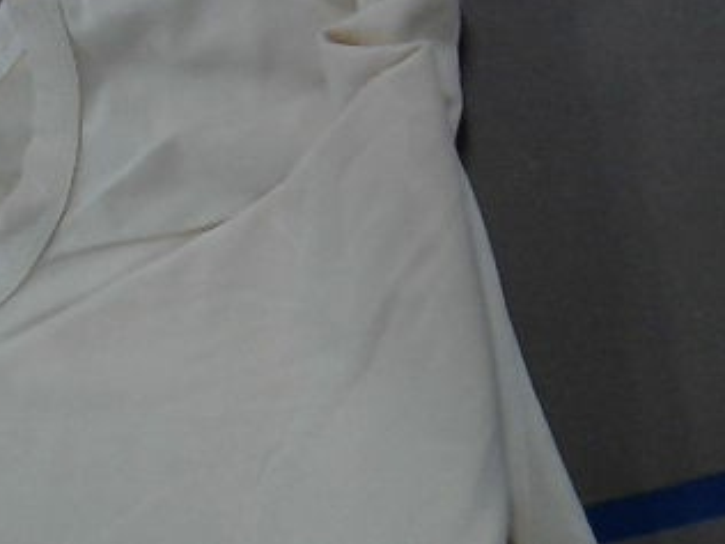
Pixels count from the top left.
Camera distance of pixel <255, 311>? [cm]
I'd say 29.0 cm.
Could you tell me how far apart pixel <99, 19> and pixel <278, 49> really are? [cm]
Roughly 5.6 cm.
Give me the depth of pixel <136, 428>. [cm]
30.4 cm from the camera.
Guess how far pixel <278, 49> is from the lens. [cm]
Depth: 28.7 cm.
